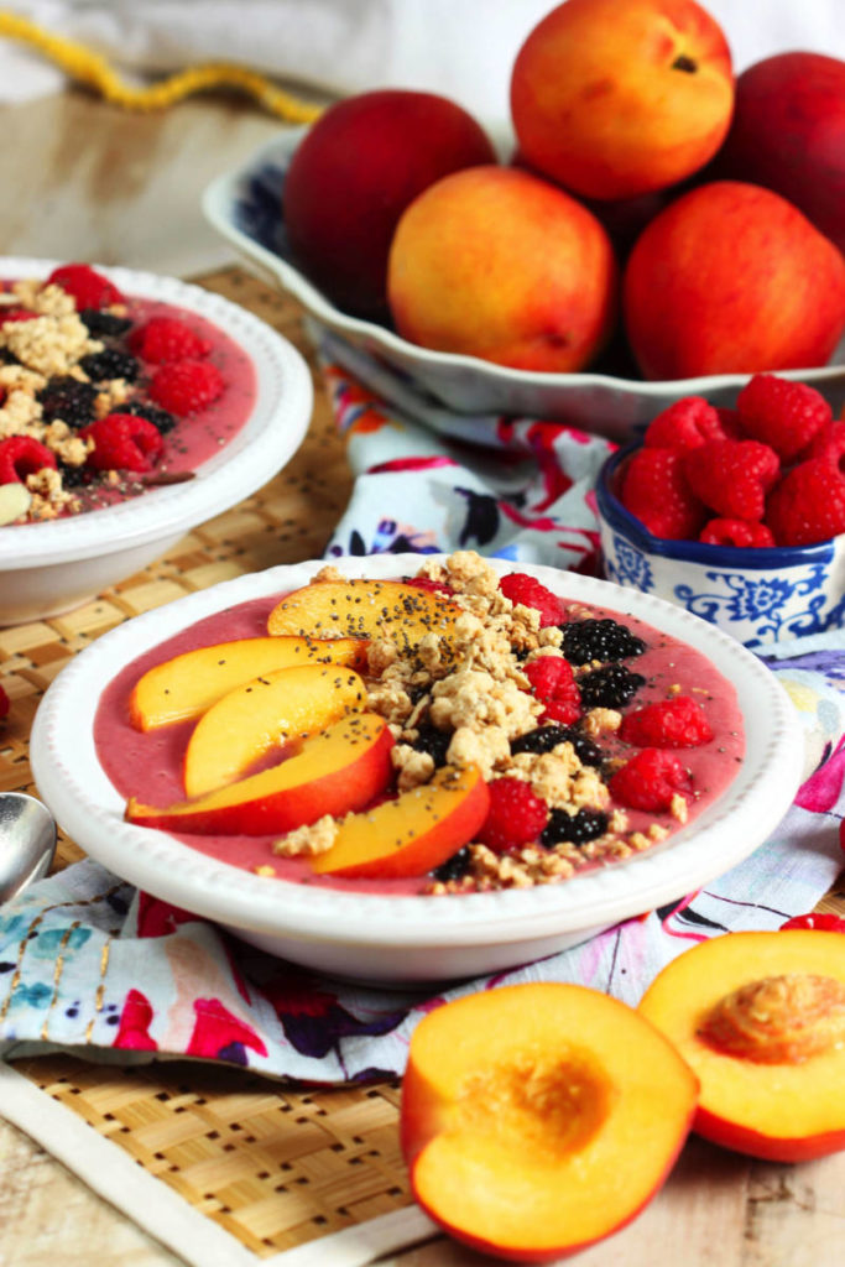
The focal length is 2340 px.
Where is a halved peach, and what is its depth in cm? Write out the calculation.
Pixel: (540, 1116)
Edge pixels: (406, 1155), (692, 1075)
Size in pixels = √((692 - 406)² + (1155 - 1075)²) = 297 px
True size ≈ 6.3 cm
Distance = focal length × true size / size in pixels = 2340 × 6.3 / 297 = 49.6 cm
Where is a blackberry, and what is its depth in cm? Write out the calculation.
Pixel: (557, 738)
Edge pixels: (512, 739), (600, 749)
Size in pixels = √((600 - 512)² + (749 - 739)²) = 89 px
True size ≈ 2.2 cm
Distance = focal length × true size / size in pixels = 2340 × 2.2 / 89 = 57.8 cm
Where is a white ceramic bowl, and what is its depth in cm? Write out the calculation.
Pixel: (380, 916)
Edge pixels: (51, 808), (780, 814)
Size in pixels = √((780 - 51)² + (814 - 808)²) = 729 px
True size ≈ 16.8 cm
Distance = focal length × true size / size in pixels = 2340 × 16.8 / 729 = 53.9 cm
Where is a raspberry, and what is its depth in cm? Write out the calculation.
Pixel: (733, 476)
Edge pixels: (684, 465), (772, 484)
Size in pixels = √((772 - 684)² + (484 - 465)²) = 90 px
True size ≈ 2.6 cm
Distance = focal length × true size / size in pixels = 2340 × 2.6 / 90 = 67.6 cm
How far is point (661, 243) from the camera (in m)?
0.800
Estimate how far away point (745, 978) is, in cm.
53.4
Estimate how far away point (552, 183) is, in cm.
82.9
